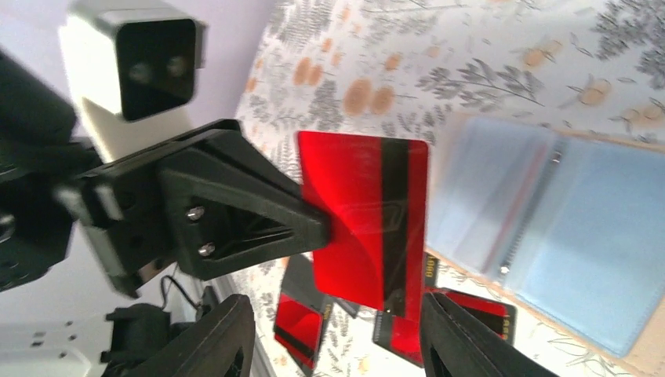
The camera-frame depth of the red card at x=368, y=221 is 14 centimeters.
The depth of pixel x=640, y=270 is 16 centimeters.
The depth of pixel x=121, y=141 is 16 centimeters.
